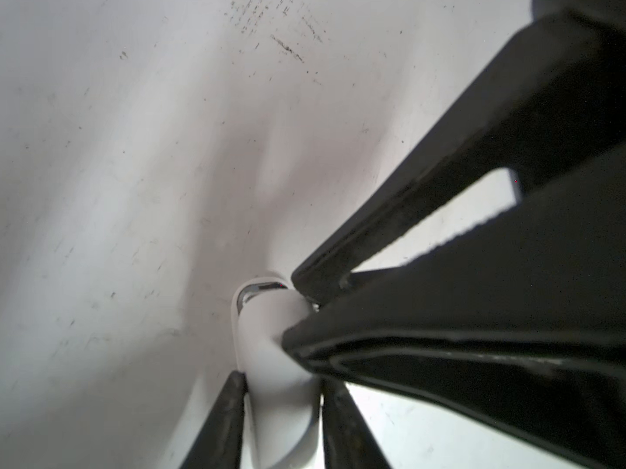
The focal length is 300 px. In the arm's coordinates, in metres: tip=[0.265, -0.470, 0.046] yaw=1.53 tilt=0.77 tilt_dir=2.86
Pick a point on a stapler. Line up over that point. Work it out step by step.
Stapler: at (271, 391)
Where the gripper would land: (281, 386)
Error right in the picture ≈ -0.005 m
Error up in the picture ≈ 0.001 m
Picture right, in the arm's axes = (cos(yaw), sin(yaw)) = (cos(1.53), sin(1.53)) = (0.041, 0.999)
Picture up, in the arm's axes = (-sin(yaw), cos(yaw)) = (-0.999, 0.041)
Move = error right · picture right + error up · picture up = -0.005 · (0.041, 0.999) + 0.001 · (-0.999, 0.041) = (-0.001, -0.005) m
Goal = tip + move = (0.265, -0.470) + (-0.001, -0.005) = (0.264, -0.475) m
Distance to move = √((-0.001)² + (-0.005)²) = 0.005 m
Already lined up (within 0.02 m)? 0.005 < 0.02, so yes
